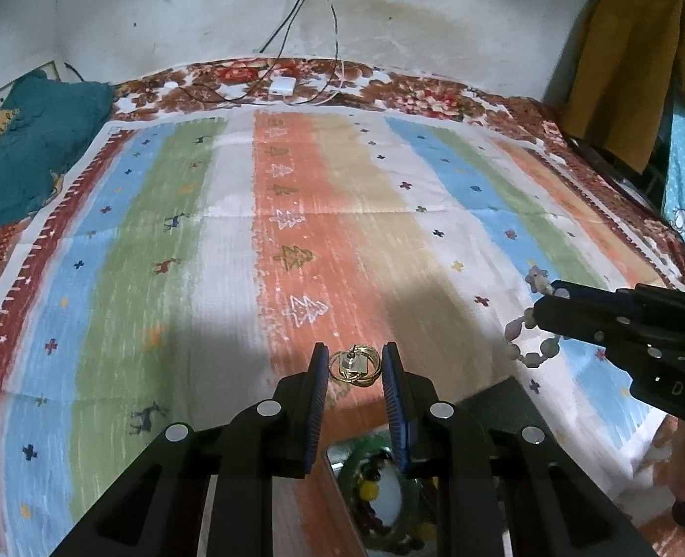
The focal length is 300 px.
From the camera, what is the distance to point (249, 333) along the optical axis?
0.25 meters

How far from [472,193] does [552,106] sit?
1.07 m

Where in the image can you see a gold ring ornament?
(354, 369)

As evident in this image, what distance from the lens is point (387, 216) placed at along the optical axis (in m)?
0.40

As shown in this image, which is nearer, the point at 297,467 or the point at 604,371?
the point at 297,467

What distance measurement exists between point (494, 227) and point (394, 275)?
214mm

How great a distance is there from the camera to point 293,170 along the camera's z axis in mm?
449

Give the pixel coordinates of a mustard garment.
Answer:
(625, 67)

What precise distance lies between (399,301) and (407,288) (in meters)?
0.02

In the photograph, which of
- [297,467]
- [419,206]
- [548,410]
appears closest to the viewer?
[297,467]

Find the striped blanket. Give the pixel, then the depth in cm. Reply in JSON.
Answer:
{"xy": [200, 275], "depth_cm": 28.4}

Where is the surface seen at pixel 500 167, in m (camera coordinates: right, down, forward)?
(0.369, -0.262, 0.612)

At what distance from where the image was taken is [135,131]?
520 millimetres

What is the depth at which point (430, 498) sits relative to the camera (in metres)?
0.17

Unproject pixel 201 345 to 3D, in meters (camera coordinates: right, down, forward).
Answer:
(-0.120, 0.056, 0.233)

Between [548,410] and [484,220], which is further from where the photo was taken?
[484,220]

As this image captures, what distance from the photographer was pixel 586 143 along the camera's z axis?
0.88m

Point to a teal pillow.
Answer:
[19, 150]

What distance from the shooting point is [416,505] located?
0.535 ft

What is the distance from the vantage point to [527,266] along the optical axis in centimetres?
37.3

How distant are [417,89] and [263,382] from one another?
998 millimetres
